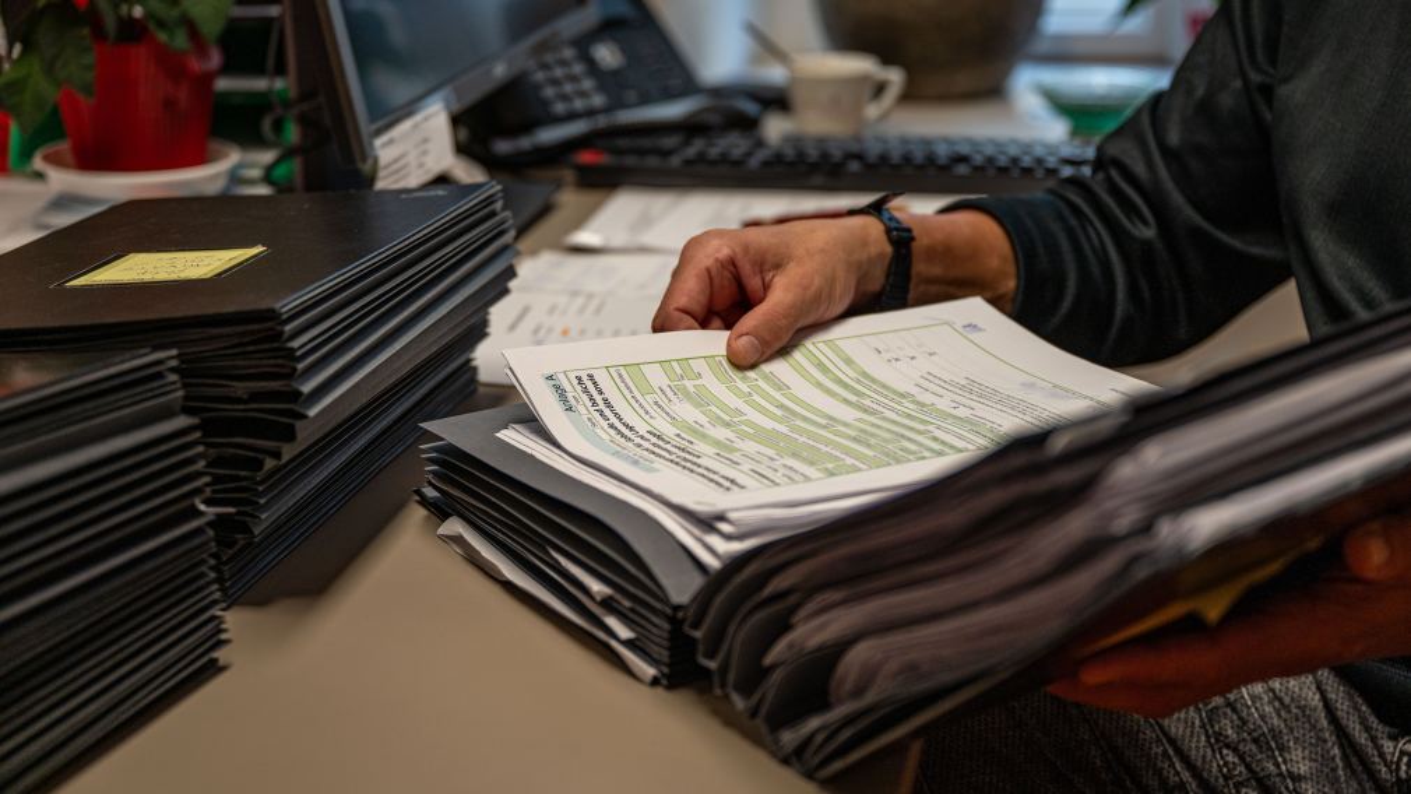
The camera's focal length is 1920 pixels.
The longest side of the white paper at (810,406) is approximately 0.30 m.
Side to side, the width of the white mug is about 0.10 m.
From one end to the other, the black keyboard at (831,161) is roughly 0.40 m.
Out of the black keyboard at (831,161) and the white paper at (810,406), the one further from the camera is the black keyboard.
A string stretched from the black keyboard at (831,161) to the white paper at (810,406) would measure 0.57 m.
